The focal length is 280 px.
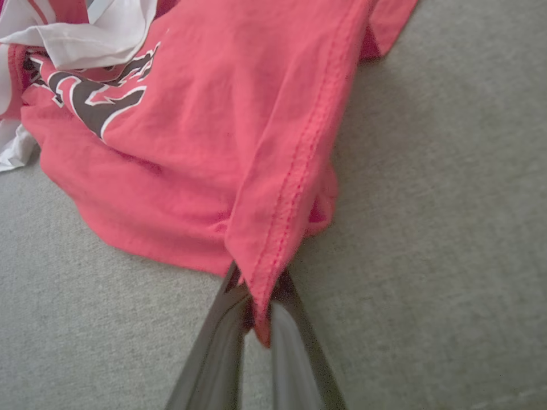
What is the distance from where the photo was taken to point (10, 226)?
0.572 feet

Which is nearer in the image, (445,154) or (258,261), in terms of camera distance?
(258,261)

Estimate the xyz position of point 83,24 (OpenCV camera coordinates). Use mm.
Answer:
(-144, -137, 210)

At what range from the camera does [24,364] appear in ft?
0.405

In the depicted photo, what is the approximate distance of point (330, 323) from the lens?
93mm

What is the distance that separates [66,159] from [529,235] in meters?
0.198

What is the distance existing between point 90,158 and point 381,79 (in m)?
0.145

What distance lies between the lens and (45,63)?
7.37 inches

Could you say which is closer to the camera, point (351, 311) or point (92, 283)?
point (351, 311)

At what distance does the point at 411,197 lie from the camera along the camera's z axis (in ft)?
0.328

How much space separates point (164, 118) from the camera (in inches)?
4.92

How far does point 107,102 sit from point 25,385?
0.496ft

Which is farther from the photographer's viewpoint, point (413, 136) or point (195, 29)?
point (195, 29)

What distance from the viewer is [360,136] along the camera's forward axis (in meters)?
0.117

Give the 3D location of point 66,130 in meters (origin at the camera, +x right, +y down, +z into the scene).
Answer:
(-0.123, -0.045, 0.162)

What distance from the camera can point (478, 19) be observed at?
0.413 feet

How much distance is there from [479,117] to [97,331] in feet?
0.579
